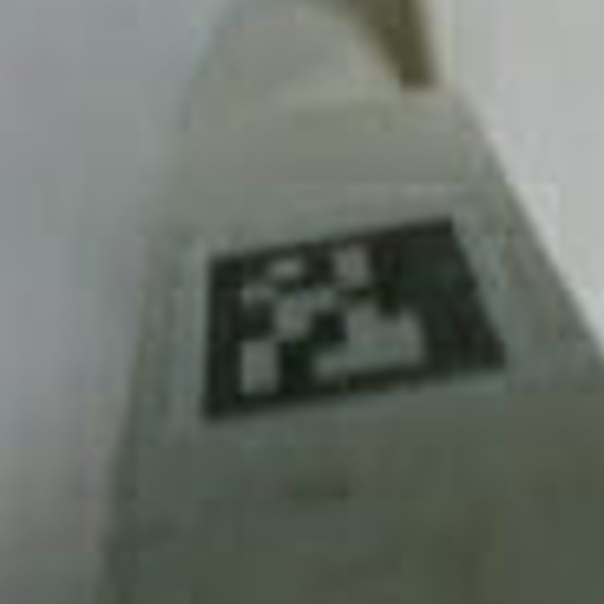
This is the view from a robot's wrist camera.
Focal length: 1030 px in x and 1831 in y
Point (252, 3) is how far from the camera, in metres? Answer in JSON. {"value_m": 0.137}
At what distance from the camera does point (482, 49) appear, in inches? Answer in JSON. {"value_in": 4.5}
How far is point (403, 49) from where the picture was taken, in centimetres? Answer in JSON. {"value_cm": 13.9}
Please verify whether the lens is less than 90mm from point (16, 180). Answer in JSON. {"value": false}
